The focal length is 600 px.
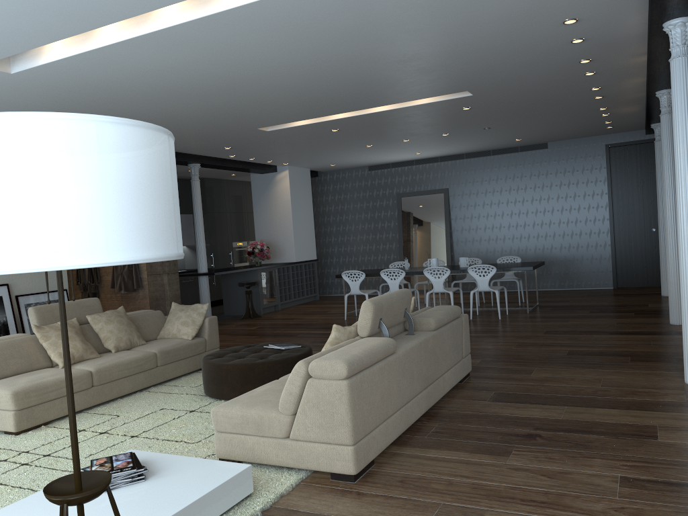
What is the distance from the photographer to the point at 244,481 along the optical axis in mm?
3193

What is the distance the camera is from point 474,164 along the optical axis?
41.7 ft

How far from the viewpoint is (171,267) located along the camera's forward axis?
370 inches

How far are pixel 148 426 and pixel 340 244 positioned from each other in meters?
9.87

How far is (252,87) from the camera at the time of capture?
20.2 ft

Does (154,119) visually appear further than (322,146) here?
No

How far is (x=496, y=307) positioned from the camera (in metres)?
10.2

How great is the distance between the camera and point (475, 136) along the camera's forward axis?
1058cm

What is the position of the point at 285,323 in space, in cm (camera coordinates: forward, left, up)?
(1013, 99, -111)

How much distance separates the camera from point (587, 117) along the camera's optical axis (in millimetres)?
9490

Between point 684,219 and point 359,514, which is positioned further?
point 684,219

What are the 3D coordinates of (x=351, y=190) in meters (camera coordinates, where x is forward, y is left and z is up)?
(14.06, -0.18, 1.59)

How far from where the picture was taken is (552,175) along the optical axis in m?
12.0

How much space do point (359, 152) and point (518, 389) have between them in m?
7.25

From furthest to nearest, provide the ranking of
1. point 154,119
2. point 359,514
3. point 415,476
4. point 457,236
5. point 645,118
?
point 457,236
point 645,118
point 154,119
point 415,476
point 359,514

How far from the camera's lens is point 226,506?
304 centimetres

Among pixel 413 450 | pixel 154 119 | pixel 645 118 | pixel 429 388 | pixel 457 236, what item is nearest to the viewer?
pixel 413 450

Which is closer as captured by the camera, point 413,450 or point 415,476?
point 415,476

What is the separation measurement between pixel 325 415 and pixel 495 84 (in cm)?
484

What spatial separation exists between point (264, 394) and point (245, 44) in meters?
2.77

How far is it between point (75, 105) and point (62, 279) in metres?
5.36

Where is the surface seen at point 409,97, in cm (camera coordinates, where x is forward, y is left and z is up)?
(711, -78, 192)

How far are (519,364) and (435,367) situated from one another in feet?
5.35
